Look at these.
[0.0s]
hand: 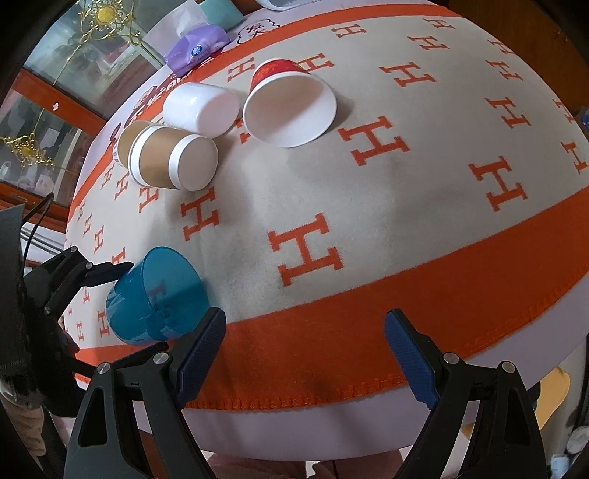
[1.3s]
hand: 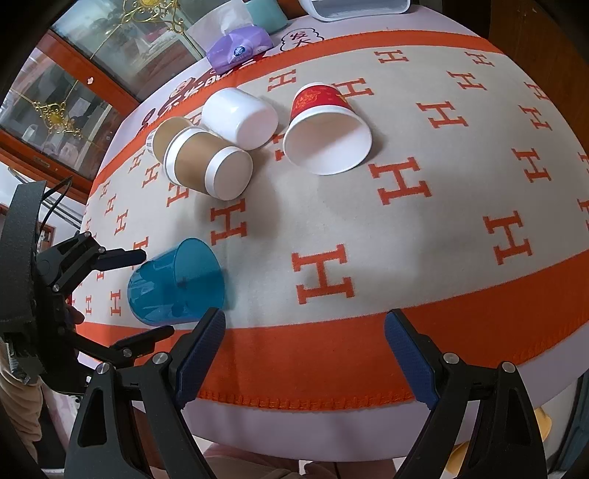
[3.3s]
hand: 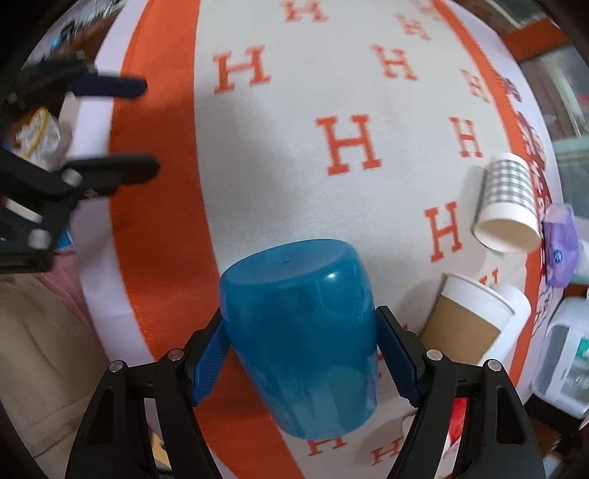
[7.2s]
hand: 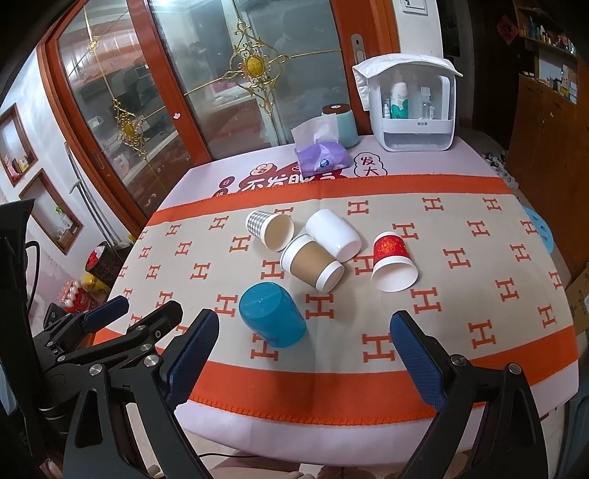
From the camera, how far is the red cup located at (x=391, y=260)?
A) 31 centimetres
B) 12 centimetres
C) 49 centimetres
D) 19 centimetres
A) 31 centimetres

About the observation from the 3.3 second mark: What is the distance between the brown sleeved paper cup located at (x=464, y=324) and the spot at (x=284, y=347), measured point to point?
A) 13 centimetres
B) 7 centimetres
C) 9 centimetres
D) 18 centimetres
A) 13 centimetres

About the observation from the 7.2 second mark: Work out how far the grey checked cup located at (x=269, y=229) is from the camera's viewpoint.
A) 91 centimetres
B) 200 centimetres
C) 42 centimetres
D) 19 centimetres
C) 42 centimetres

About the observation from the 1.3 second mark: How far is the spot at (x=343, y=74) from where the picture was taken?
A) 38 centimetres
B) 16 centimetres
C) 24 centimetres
C) 24 centimetres

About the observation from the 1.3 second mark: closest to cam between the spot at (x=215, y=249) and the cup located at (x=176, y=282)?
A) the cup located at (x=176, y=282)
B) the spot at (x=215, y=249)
A) the cup located at (x=176, y=282)

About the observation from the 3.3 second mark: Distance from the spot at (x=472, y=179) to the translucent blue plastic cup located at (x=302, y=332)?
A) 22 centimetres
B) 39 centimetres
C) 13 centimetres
A) 22 centimetres

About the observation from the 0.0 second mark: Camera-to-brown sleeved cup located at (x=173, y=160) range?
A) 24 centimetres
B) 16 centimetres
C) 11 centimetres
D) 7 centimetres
B) 16 centimetres

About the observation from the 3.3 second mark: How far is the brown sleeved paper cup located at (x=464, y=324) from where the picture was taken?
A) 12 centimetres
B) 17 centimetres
A) 12 centimetres

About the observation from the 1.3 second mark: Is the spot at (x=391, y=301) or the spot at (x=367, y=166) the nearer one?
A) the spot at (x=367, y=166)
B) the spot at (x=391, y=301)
B) the spot at (x=391, y=301)

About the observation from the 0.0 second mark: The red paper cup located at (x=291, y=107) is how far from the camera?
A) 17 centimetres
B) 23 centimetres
A) 17 centimetres

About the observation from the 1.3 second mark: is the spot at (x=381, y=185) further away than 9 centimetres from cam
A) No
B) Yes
B) Yes

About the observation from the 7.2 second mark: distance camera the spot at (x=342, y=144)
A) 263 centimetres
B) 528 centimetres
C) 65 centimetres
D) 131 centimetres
C) 65 centimetres

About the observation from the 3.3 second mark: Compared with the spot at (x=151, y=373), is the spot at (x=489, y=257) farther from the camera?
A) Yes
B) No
A) Yes

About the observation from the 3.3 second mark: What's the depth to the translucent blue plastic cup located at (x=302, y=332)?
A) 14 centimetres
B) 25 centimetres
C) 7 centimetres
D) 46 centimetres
C) 7 centimetres

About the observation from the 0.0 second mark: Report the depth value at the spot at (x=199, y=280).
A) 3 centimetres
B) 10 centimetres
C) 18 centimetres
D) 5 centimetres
C) 18 centimetres

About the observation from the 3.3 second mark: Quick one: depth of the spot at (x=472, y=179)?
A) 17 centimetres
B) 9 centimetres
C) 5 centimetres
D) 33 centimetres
A) 17 centimetres

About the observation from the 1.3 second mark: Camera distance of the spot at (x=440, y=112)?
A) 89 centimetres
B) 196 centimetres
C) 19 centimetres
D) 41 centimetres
C) 19 centimetres

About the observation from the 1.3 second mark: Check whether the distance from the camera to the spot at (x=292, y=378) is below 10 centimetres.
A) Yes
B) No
B) No

